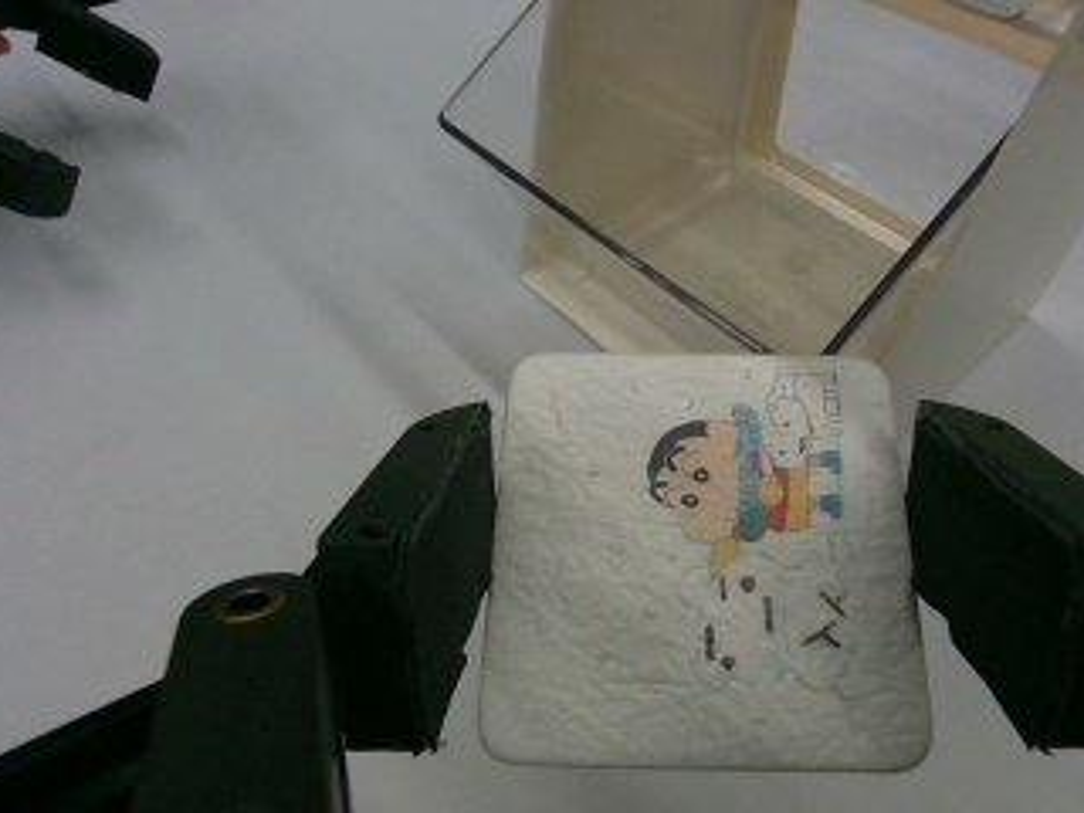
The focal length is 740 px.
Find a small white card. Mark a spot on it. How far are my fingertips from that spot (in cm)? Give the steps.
Where the fingertips would meet: pixel (697, 449), depth ≈ 11.2 cm
Small white card: pixel (702, 628), depth ≈ 8.3 cm
Ahead = object depth − fingertip depth = 8.3 − 11.2 = -2.9 cm
Right of the fingertips ≈ -0.2 cm
Down from the fingertips ≈ 1.9 cm
Distance = √(ahead² + right² + down²) = √((-2.9)² + (-0.2)² + 1.9²) = 3.5 cm
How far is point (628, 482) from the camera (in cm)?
9.1
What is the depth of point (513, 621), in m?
0.09
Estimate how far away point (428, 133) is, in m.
0.33
